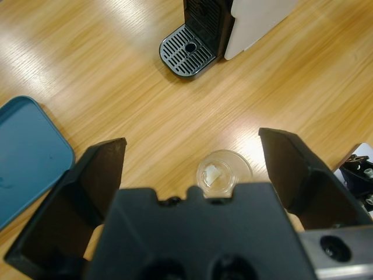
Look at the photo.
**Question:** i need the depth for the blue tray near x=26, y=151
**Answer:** 0.294 m

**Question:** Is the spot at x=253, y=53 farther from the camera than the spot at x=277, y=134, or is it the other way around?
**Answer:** The spot at x=253, y=53

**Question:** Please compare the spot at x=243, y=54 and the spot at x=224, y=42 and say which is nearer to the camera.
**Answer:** The spot at x=224, y=42

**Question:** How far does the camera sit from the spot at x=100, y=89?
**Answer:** 0.313 m

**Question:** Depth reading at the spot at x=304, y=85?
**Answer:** 0.323 m

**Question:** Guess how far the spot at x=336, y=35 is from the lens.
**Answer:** 0.337 m

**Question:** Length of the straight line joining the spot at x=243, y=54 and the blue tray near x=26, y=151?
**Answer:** 0.427 m

